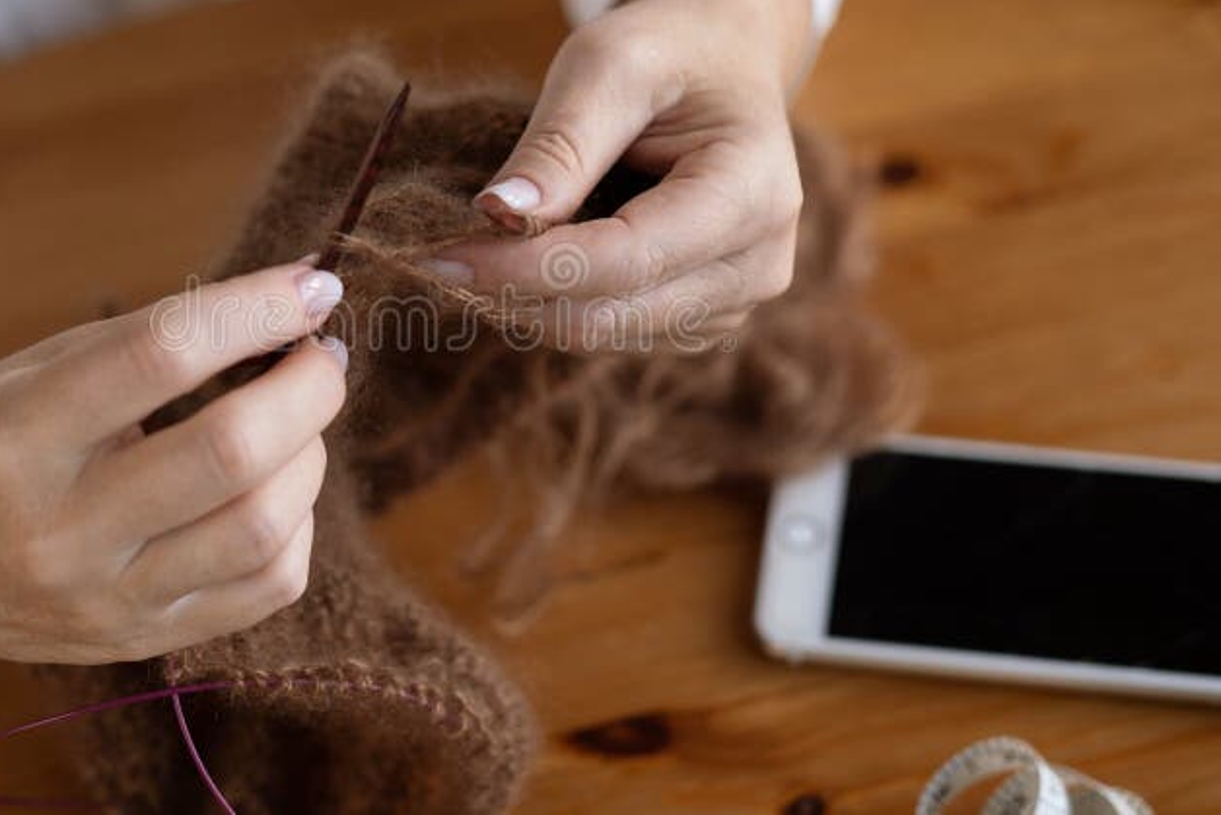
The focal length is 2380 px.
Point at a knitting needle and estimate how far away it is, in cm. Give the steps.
Position in the image: (348, 211)
Endpoints: (259, 374), (407, 82)
Span in the image = √((407 − 259)² + (374 − 82)²) = 327 px
Physical span ≈ 8.0 cm
Distance from the camera = focal length × physical span ÷ span in the image = 2380 × 8.0 ÷ 327 = 58.2 cm
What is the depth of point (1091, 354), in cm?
68.9
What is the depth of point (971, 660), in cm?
61.6
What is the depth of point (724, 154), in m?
0.60
